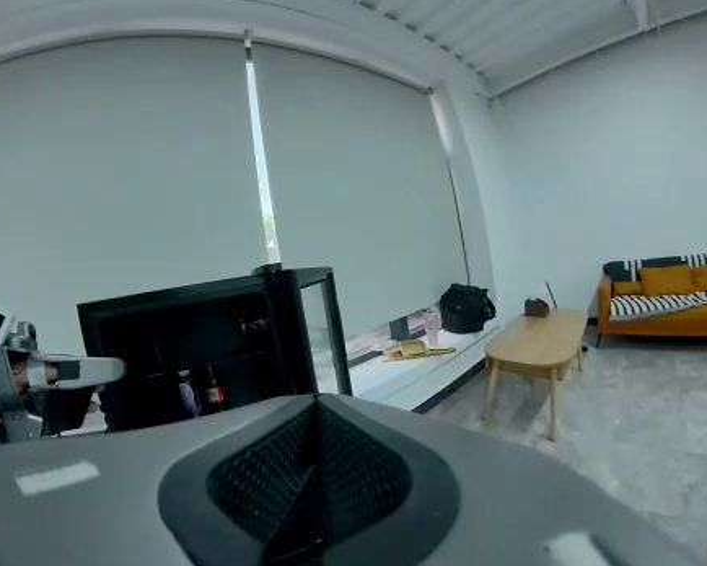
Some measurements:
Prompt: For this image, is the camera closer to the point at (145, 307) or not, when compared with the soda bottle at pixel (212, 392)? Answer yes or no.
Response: yes

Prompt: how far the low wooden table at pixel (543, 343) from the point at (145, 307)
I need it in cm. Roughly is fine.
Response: 169 centimeters

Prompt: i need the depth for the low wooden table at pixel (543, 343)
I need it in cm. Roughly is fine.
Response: 121 centimeters

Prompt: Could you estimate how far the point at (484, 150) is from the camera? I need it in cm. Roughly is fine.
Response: 212 centimeters

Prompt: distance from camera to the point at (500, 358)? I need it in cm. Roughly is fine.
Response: 119 centimeters

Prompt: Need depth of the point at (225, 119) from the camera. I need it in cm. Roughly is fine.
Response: 104 centimeters

